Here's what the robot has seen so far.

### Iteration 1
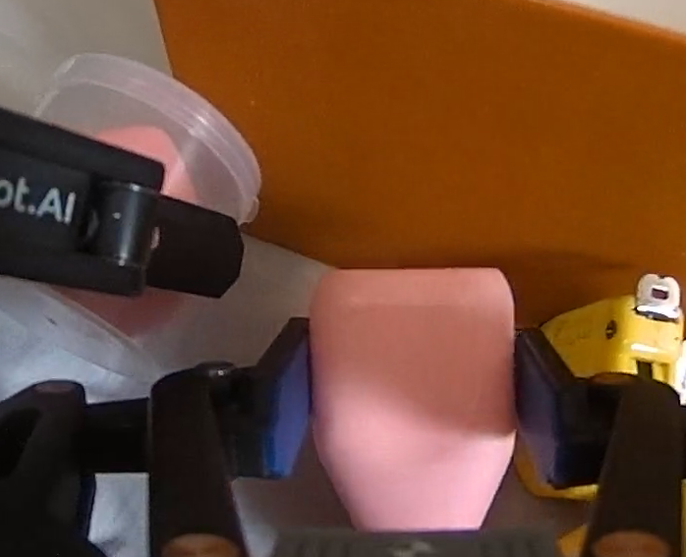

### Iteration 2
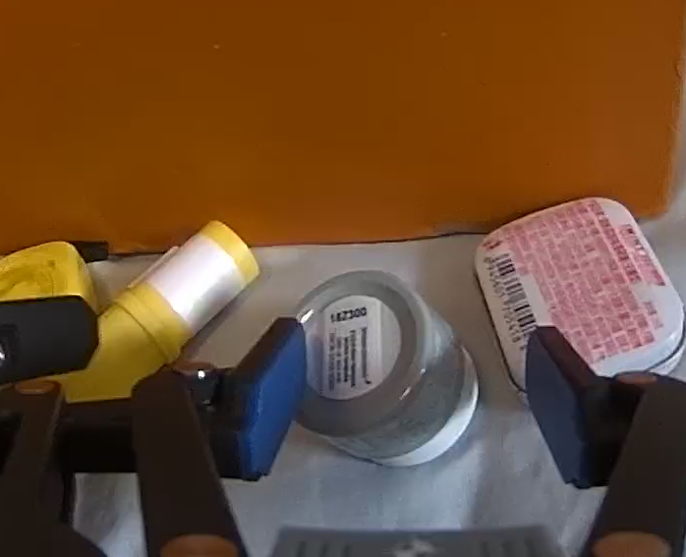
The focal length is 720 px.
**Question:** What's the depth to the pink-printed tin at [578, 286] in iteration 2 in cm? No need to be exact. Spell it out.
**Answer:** Eighteen centimetres

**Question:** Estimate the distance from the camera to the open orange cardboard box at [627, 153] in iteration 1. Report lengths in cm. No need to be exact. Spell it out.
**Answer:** Fourteen centimetres

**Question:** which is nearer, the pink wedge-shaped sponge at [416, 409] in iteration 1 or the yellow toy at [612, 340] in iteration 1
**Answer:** The pink wedge-shaped sponge

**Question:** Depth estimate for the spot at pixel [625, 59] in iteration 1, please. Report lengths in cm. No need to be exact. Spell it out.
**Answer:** Twelve centimetres

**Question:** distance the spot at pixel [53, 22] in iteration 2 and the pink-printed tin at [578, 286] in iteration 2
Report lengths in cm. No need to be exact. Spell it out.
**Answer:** Fifteen centimetres

